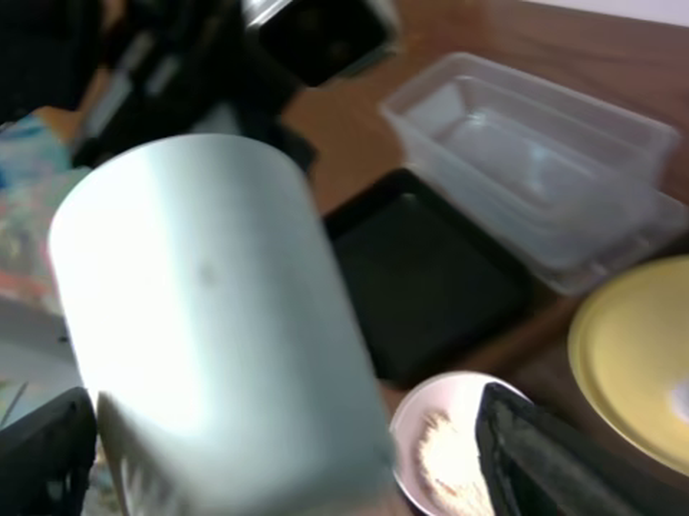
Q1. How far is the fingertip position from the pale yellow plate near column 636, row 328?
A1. The straight-line distance between the gripper tips and the pale yellow plate near column 636, row 328 is 42.0 centimetres.

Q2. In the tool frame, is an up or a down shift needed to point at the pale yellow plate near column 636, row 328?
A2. In the end effector's frame, the vertical direction toward the pale yellow plate near column 636, row 328 is down.

